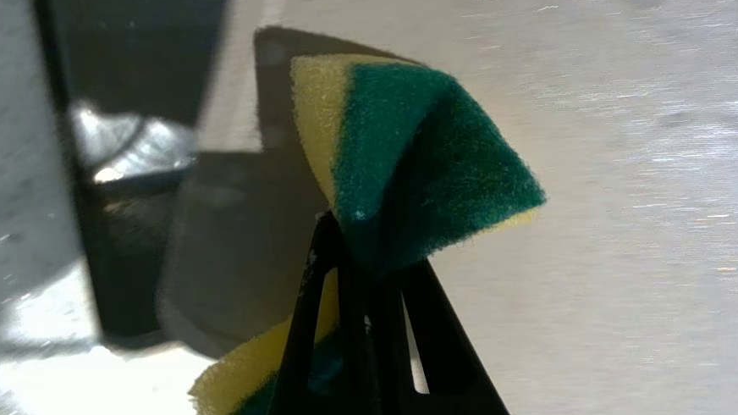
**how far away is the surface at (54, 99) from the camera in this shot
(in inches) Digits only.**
7.4

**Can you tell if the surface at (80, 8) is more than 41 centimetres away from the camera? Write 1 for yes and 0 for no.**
0

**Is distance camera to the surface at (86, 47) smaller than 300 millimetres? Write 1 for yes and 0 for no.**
1

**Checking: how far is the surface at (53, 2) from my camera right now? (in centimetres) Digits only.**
18.3

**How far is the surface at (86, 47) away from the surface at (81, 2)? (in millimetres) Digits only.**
15

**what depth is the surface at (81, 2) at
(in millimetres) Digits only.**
188

